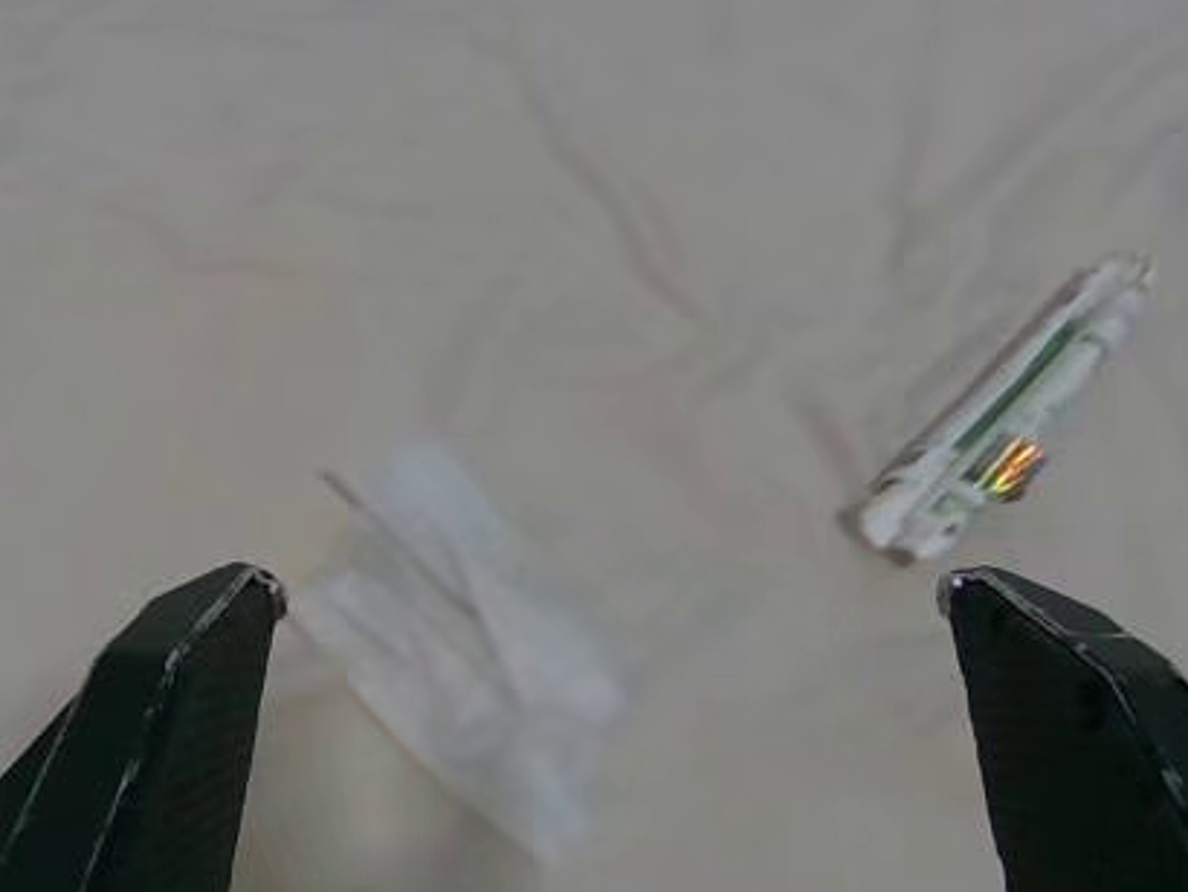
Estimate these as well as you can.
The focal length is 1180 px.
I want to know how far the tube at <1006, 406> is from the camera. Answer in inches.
Its depth is about 15.0 inches.

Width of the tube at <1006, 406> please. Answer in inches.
About 1.2 inches across.

